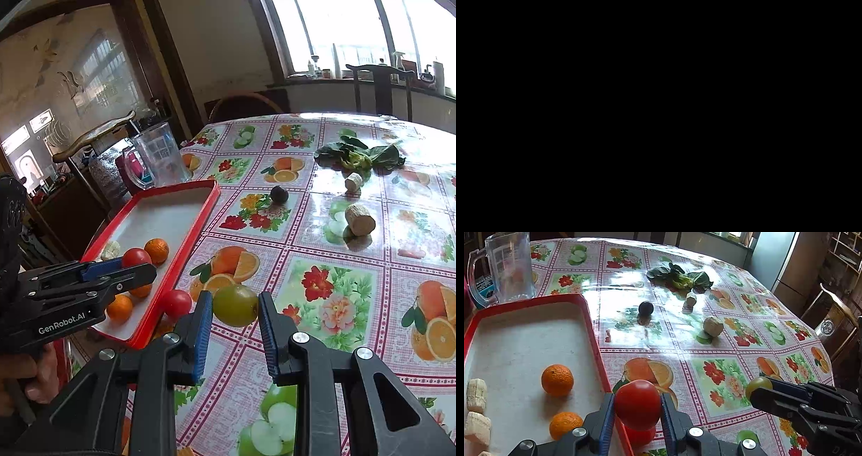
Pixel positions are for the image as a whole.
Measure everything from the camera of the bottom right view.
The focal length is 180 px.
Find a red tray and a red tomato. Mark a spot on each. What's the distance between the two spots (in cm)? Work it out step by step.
Red tray: at (590, 337), depth ≈ 24.2 cm
Red tomato: at (638, 403), depth ≈ 10.5 cm
Offset across the image ≈ 8.2 cm
Depth offset = 24.2 − 10.5 = 13.7 cm
Total distance = √(offset across the image² + depth offset²) = √(8.2² + 13.7²) = 16.0 cm
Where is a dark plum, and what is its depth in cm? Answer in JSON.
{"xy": [646, 309], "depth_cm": 30.7}
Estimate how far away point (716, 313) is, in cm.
37.5
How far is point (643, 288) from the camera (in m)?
0.386
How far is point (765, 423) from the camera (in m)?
0.200
